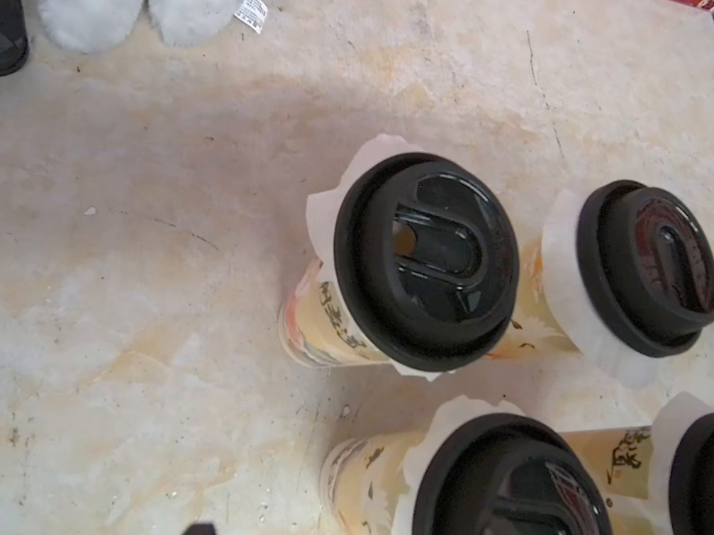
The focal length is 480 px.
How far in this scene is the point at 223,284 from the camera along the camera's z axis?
0.34 metres

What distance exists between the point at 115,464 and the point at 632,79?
26.05 inches

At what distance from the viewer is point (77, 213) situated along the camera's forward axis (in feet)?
1.04

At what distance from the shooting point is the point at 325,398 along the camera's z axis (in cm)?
35.2

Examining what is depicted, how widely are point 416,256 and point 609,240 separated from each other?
108mm

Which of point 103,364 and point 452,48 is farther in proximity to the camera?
point 452,48

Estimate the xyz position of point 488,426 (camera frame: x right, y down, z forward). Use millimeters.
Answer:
(53, 60, 195)

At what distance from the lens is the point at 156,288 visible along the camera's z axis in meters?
0.33

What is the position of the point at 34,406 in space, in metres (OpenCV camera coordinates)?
(-0.195, 0.078, 0.282)

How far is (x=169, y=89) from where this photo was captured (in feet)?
1.20

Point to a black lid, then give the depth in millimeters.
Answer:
[425, 261], 195 millimeters

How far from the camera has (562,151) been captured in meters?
0.52

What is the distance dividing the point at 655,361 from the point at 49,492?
342mm

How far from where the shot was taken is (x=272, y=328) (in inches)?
13.76

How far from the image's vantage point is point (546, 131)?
1.691 ft

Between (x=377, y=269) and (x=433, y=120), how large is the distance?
31.4 cm

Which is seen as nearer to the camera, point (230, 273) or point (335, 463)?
point (335, 463)

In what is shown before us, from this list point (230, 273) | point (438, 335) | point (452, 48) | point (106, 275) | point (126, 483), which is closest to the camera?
point (438, 335)
